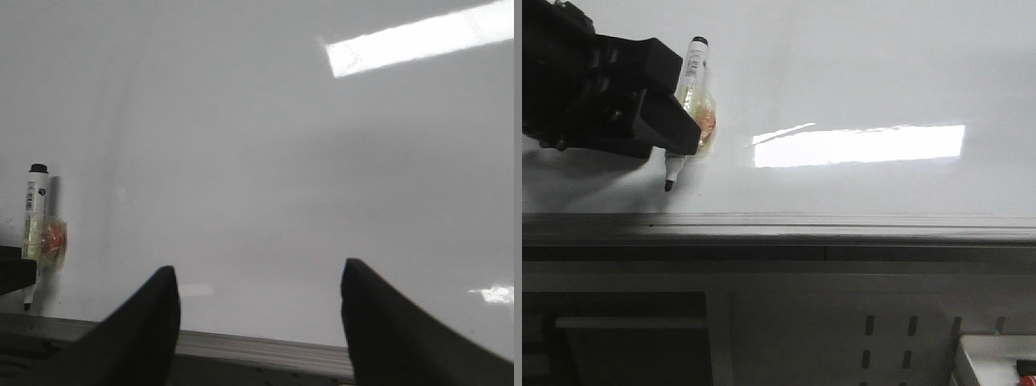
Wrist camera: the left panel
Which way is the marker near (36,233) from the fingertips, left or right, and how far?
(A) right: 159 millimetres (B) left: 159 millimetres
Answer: (B) left: 159 millimetres
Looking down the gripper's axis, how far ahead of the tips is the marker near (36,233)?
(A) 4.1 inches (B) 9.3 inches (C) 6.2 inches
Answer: (C) 6.2 inches
